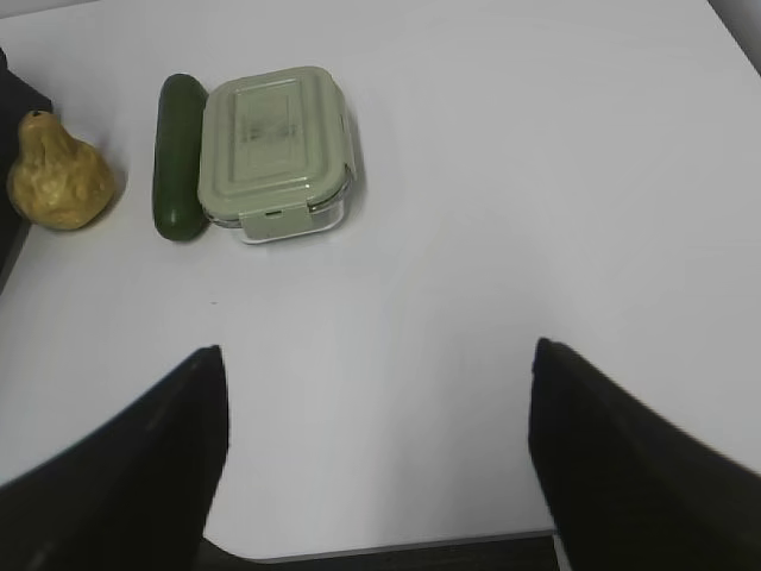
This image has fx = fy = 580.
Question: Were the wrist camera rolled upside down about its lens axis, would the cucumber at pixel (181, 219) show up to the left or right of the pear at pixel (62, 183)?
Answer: Left.

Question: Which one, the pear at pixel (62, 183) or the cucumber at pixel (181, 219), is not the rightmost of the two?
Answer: The pear.

